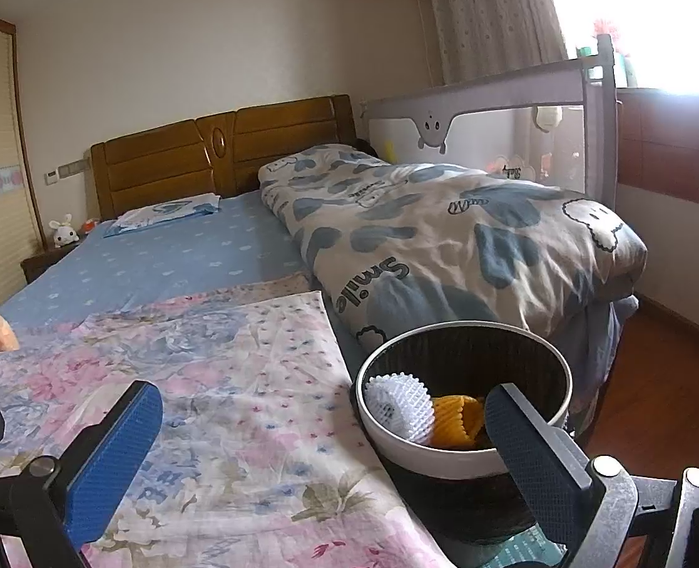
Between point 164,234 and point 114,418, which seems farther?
point 164,234

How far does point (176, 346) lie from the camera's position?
1.593ft

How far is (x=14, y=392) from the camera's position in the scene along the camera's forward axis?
384 millimetres

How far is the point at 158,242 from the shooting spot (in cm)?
148.6

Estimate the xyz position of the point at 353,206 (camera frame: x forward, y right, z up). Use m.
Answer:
(1.151, 0.014, 0.232)

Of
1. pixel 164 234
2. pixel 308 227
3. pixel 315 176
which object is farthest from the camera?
pixel 315 176

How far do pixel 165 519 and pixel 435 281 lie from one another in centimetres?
48.8

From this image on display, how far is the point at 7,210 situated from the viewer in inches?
68.06

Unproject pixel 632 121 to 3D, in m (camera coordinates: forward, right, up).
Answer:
(1.236, 1.259, 0.690)

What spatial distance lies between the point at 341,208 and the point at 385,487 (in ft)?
3.117

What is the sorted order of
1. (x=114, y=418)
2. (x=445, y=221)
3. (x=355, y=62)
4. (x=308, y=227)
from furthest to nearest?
(x=355, y=62) > (x=308, y=227) > (x=445, y=221) > (x=114, y=418)

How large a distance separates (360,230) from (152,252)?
94.4cm

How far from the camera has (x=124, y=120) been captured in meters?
2.070

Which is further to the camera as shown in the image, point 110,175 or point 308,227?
point 110,175

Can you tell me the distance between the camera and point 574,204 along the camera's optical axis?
0.656 m

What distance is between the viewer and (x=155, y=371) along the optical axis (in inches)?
16.94

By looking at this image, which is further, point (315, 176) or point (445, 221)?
point (315, 176)

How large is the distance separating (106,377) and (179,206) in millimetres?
1890

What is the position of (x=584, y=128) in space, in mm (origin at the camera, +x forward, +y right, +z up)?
(745, 572, 365)

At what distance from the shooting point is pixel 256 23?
6.842ft

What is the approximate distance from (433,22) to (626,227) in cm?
242.5

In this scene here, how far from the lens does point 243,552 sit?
20.2 centimetres

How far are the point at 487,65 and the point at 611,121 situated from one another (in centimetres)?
158.1
